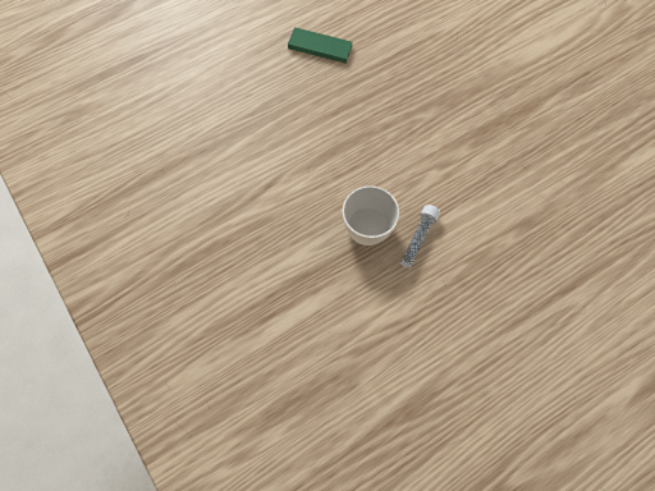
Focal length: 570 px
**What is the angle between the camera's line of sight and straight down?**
About 21°.

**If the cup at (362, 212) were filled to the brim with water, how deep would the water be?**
About 3.1 cm.

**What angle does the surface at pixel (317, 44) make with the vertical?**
About 88°.

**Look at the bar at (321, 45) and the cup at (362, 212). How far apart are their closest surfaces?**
About 15.9 cm.

